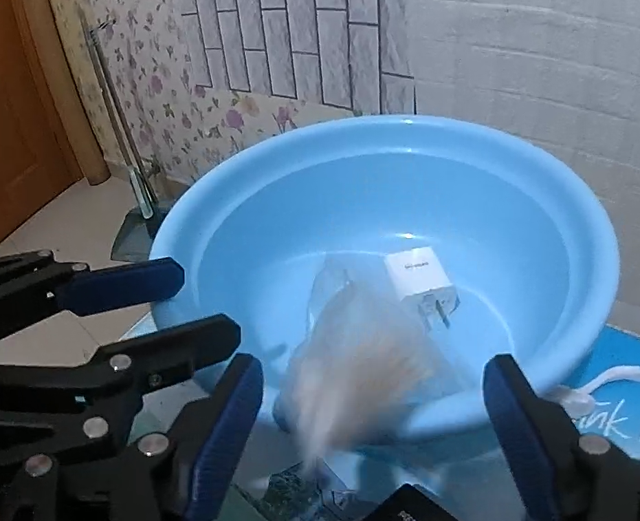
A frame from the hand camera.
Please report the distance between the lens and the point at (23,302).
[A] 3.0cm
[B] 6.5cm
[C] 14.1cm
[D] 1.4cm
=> [C] 14.1cm
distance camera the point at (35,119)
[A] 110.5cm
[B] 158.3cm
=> [B] 158.3cm
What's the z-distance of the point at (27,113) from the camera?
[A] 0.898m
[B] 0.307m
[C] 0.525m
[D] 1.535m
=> [D] 1.535m
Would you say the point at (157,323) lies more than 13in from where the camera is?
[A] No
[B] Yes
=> [A] No
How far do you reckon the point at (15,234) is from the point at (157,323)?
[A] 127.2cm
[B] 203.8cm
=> [B] 203.8cm
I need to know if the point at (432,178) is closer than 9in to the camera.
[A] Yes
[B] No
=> [B] No
